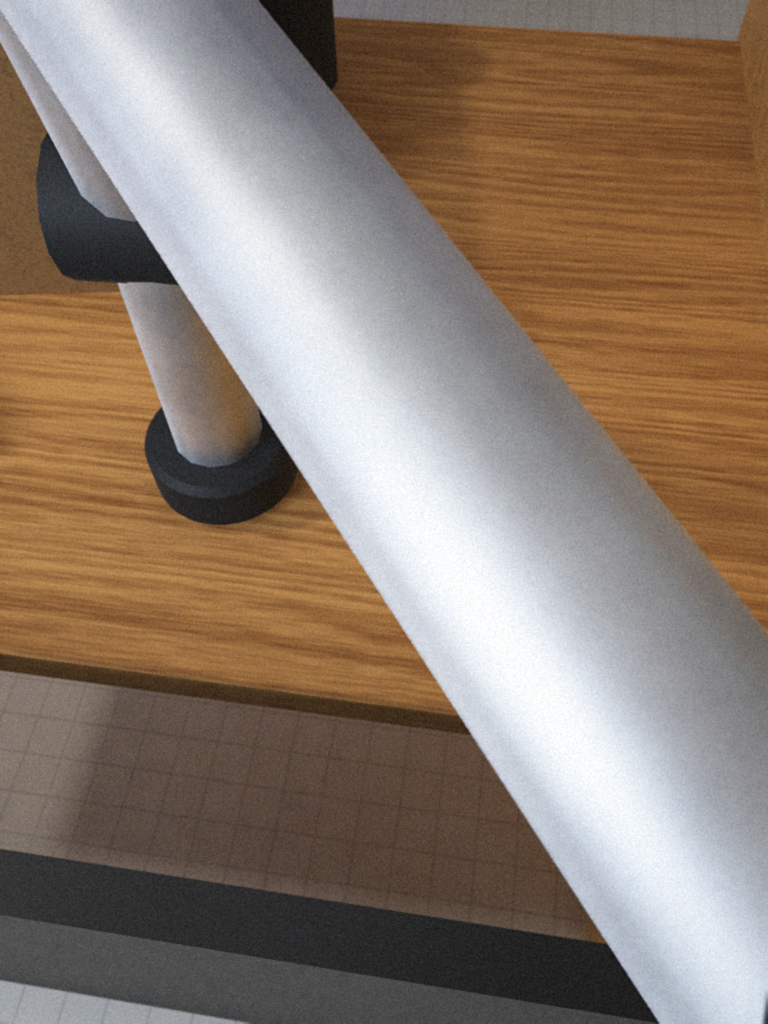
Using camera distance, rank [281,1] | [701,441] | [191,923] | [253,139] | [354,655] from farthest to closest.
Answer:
[281,1] > [701,441] > [354,655] > [191,923] > [253,139]

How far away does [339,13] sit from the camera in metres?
2.039

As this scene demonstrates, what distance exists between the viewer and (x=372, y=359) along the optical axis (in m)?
0.141

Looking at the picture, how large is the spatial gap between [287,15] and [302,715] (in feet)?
2.589

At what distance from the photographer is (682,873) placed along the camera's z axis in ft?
0.377

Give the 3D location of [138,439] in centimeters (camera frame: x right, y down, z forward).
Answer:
(-14.7, -4.3, 52.7)

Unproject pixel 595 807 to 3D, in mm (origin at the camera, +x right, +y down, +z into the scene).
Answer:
(29, 41, 122)

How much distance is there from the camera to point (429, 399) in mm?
137

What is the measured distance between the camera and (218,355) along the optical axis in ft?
1.338

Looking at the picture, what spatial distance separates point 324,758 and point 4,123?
2.664 feet

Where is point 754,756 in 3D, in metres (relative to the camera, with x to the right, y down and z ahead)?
(0.049, 0.032, 0.117)

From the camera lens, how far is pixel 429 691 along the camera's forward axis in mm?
437

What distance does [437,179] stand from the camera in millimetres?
654

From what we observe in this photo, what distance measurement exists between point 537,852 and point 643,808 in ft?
3.255

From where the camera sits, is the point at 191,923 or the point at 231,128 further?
the point at 191,923

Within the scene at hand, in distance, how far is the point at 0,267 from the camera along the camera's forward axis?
0.575 meters

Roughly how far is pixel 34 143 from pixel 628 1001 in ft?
1.666

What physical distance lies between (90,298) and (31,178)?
0.091 meters

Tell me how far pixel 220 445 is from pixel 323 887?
0.728m

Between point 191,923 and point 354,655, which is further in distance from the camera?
point 354,655

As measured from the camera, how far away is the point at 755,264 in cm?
59.8

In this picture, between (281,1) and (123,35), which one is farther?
(281,1)

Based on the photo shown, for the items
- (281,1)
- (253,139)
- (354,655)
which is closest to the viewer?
(253,139)
